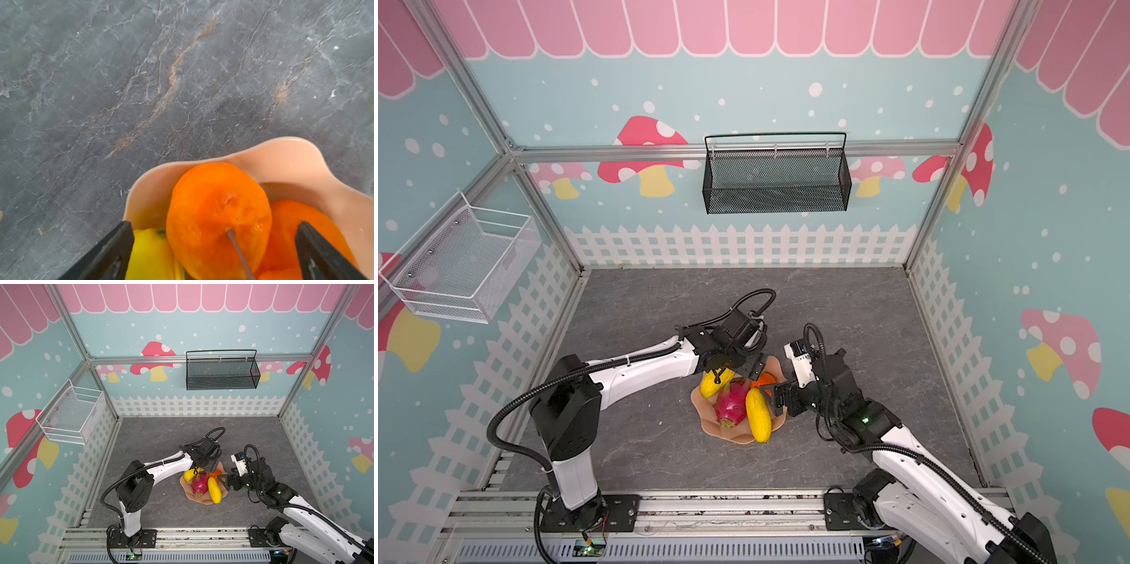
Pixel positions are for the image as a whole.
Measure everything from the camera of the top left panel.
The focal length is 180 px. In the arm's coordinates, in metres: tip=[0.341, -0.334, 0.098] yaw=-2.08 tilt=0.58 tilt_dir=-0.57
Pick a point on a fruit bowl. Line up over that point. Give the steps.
Fruit bowl: pixel (288, 155)
Where the gripper would land: (210, 235)
Offset right in the image ≈ 0.056 m
Offset up in the image ≈ 0.038 m
Image right, in the arm's axes = (cos(yaw), sin(yaw)) = (cos(-2.08), sin(-2.08)) = (-0.487, -0.873)
Image up, in the arm's axes = (-sin(yaw), cos(yaw)) = (0.873, -0.487)
Move = offset right × image right + offset up × image up = 0.056 × (-0.487, -0.873) + 0.038 × (0.873, -0.487) = (0.006, -0.067) m
New position = tip + move = (0.341, -0.334) + (0.006, -0.067) = (0.347, -0.401) m
Distance to move = √(0.006² + (-0.067)²) = 0.067 m
Already lined up (within 0.02 m)? 0.067 ≥ 0.02, so no
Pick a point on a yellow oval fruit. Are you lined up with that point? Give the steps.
Yellow oval fruit: pixel (151, 263)
Where the gripper would land: (210, 235)
Offset right in the image ≈ -0.031 m
Offset up in the image ≈ -0.016 m
Image right, in the arm's axes = (cos(yaw), sin(yaw)) = (cos(-2.08), sin(-2.08)) = (-0.487, -0.873)
Image up, in the arm's axes = (-sin(yaw), cos(yaw)) = (0.873, -0.487)
Move = offset right × image right + offset up × image up = -0.031 × (-0.487, -0.873) + (-0.016) × (0.873, -0.487) = (0.001, 0.035) m
New position = tip + move = (0.341, -0.334) + (0.001, 0.035) = (0.342, -0.299) m
Distance to move = √(0.001² + 0.035²) = 0.035 m
Lined up (within 0.02 m)? 0.035 ≥ 0.02, so no
